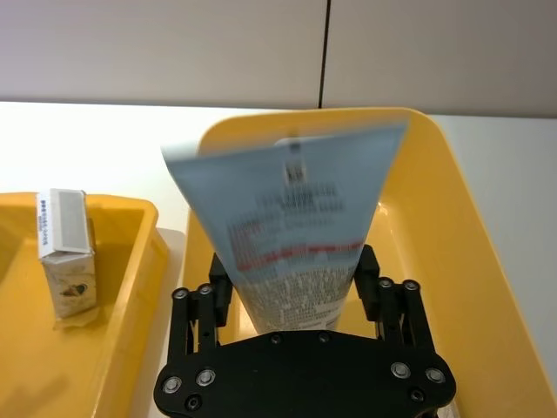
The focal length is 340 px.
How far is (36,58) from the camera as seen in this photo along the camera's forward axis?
419 mm

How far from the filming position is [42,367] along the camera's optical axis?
0.944 feet

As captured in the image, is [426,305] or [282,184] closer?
[282,184]

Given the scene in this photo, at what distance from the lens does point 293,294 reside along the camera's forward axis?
146mm

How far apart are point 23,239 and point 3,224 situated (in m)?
0.028

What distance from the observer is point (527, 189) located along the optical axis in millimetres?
408

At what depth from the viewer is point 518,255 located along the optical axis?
363 mm

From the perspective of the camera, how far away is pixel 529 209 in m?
0.394

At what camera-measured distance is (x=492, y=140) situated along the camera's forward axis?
441mm

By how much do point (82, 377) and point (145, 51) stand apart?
1.141ft

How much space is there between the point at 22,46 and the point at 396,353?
0.515 m

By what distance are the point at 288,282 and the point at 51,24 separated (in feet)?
1.393

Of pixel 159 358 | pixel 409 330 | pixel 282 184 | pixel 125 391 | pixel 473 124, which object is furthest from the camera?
pixel 473 124

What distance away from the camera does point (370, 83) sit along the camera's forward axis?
1.375 ft

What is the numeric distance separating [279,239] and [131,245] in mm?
275

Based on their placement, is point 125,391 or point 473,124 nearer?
point 125,391

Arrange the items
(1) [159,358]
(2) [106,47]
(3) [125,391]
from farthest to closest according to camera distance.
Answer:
(2) [106,47], (1) [159,358], (3) [125,391]

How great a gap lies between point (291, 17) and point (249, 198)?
1.058 ft

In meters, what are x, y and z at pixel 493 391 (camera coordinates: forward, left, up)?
(0.232, -0.147, -0.126)

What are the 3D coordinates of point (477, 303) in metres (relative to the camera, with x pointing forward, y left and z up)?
(0.250, -0.145, -0.070)

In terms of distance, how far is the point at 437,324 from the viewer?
0.296 metres

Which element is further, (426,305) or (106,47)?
(106,47)

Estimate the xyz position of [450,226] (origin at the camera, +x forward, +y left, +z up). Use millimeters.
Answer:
(279, -140, -15)
